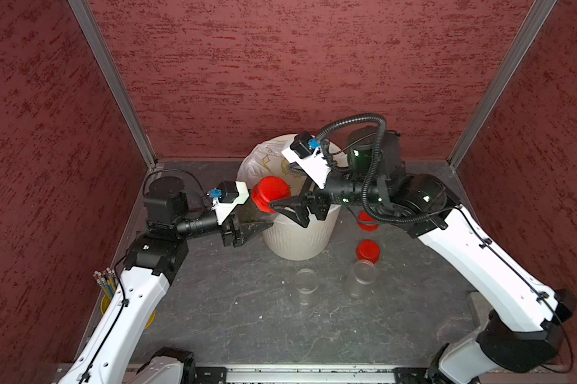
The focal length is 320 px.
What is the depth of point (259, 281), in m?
0.925
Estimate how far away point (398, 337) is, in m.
0.832
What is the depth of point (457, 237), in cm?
42.3
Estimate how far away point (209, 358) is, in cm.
79.5
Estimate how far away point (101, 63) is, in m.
0.934
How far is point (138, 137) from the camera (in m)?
1.156
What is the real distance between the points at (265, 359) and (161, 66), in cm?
89.0
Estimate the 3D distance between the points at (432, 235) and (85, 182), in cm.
88.4
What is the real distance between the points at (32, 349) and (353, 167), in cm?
79.5
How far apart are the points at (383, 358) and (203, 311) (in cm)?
48.7
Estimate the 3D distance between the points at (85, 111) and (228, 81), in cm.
41.3
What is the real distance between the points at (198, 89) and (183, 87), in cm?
4.8
